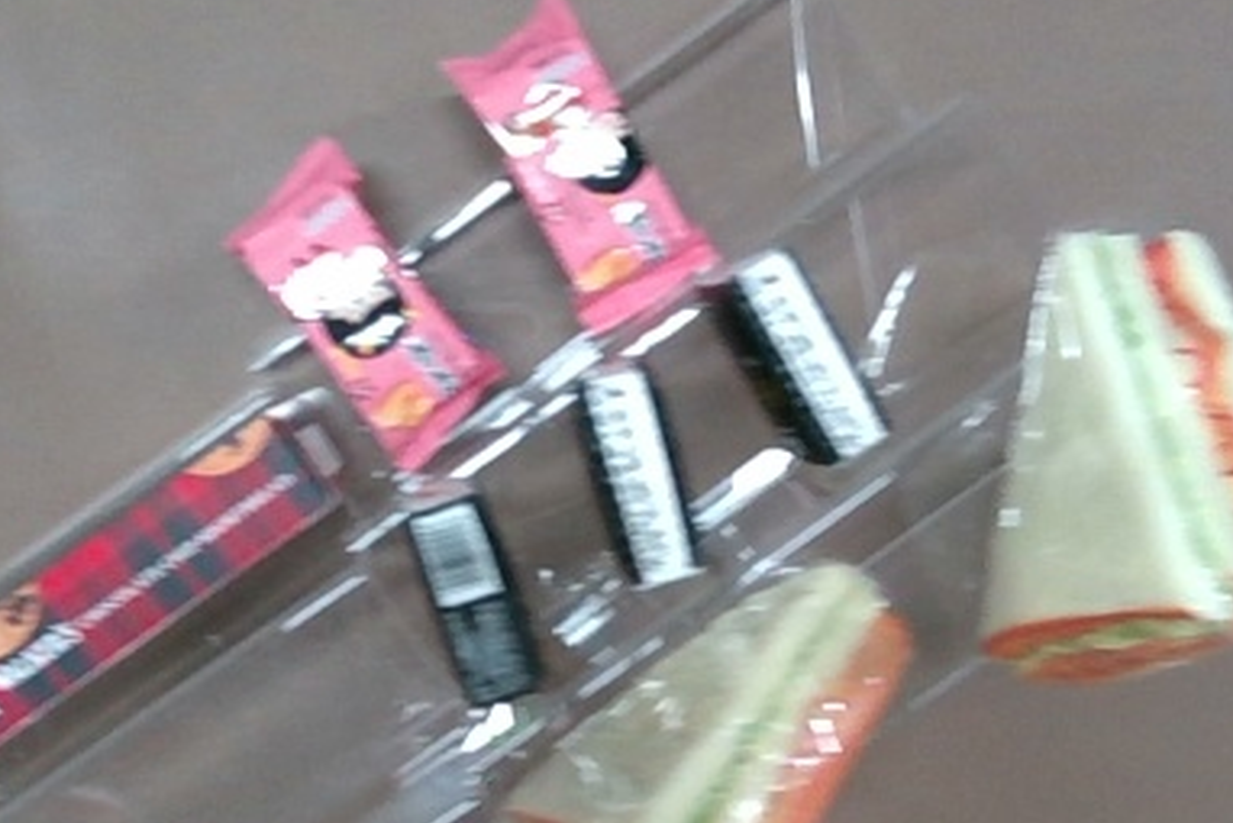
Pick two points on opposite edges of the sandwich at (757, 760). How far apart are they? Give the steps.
Physical size ≈ 7.4 cm
Opposite edges: (634, 685), (827, 803)
Size in pixels = √((827 - 634)² + (803 - 685)²) = 226 px
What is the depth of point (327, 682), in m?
0.55
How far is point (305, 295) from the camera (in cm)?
48.0
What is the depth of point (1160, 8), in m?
0.54
